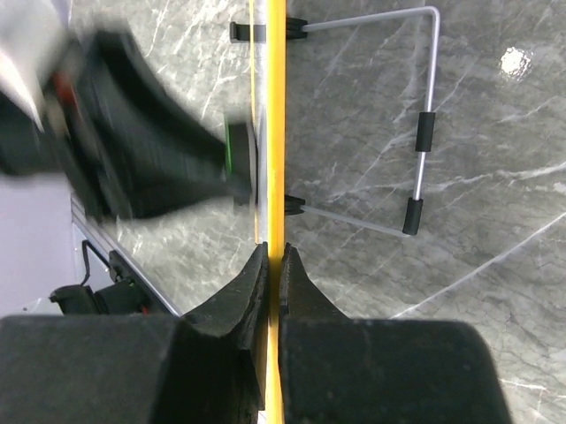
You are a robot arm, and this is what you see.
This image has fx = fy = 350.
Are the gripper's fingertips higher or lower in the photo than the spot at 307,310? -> Higher.
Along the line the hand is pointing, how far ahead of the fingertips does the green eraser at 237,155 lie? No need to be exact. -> 4 inches.
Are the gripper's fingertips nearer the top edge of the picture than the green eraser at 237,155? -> No.
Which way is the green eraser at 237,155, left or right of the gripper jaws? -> Left.
